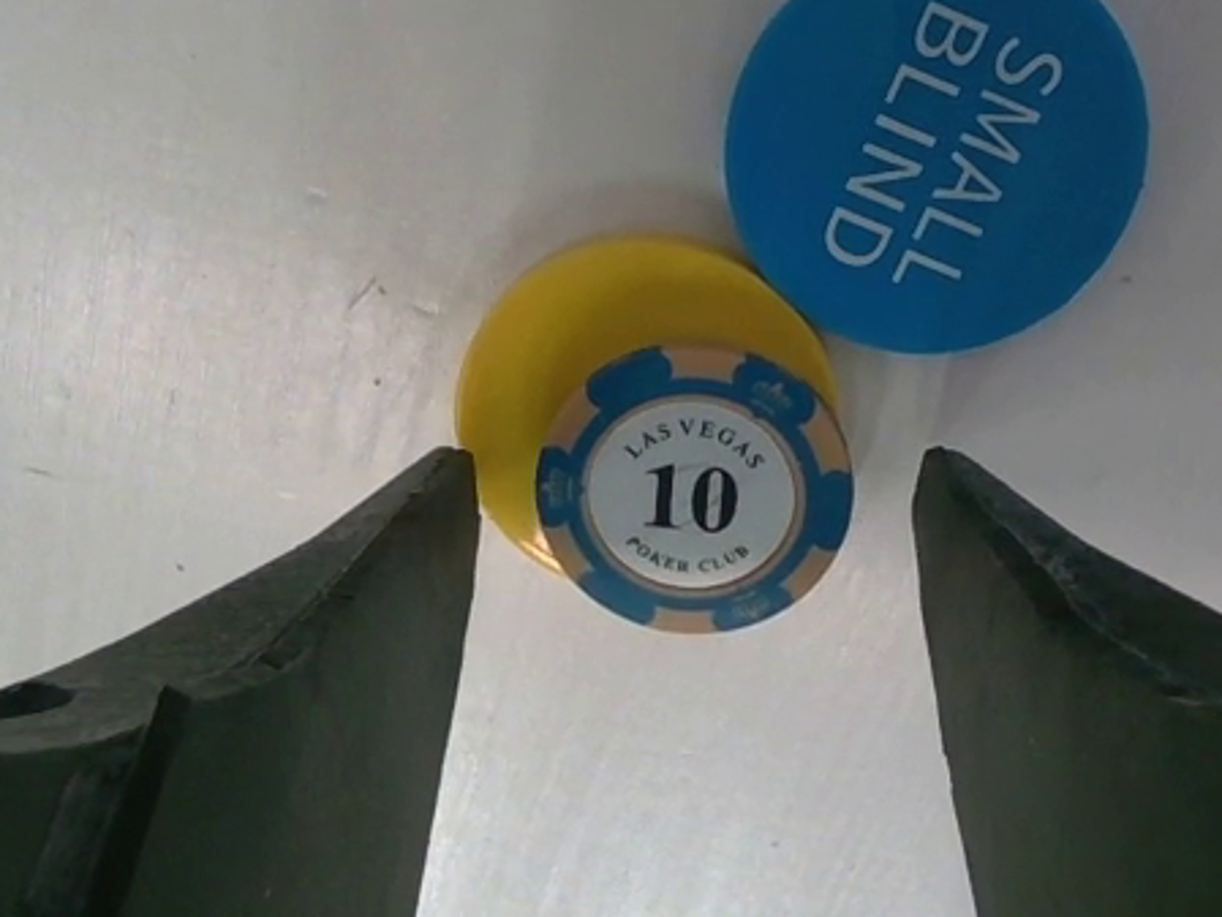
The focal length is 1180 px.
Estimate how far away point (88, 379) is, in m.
0.16
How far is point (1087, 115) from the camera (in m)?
0.14
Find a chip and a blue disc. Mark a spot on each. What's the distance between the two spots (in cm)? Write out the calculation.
Chip: at (695, 458), depth ~ 13.9 cm
Blue disc: at (934, 145), depth ~ 13.8 cm
Offset across the image ~ 4.6 cm
Depth offset = 13.9 - 13.8 = 0.1 cm
Straight-line distance = sqrt(offset across the image**2 + depth offset**2) = sqrt(4.6**2 + 0.1**2) = 4.6 cm
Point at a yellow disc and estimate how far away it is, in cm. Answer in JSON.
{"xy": [638, 292], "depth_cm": 14.2}
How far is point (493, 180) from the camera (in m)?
0.15
